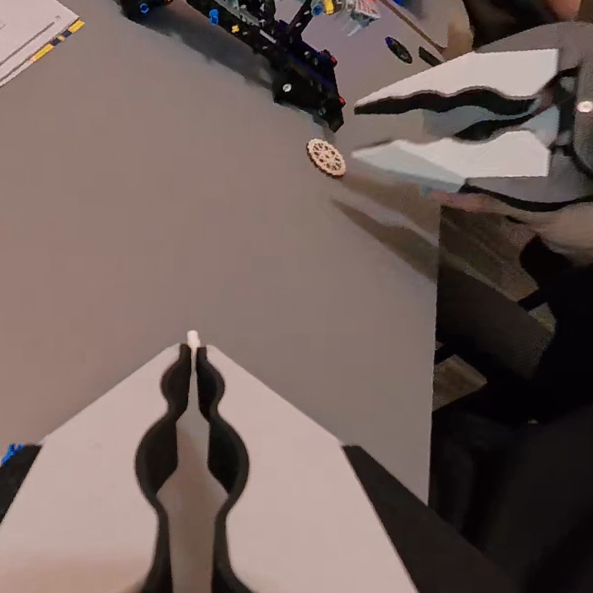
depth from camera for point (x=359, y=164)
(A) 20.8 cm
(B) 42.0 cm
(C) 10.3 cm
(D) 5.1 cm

B

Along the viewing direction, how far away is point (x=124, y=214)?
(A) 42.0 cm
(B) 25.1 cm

B

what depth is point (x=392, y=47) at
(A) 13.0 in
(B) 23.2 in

B

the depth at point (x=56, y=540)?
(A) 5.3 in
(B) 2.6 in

B

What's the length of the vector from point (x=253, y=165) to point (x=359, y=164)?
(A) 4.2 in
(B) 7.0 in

A

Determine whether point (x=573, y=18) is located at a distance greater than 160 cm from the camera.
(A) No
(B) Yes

A

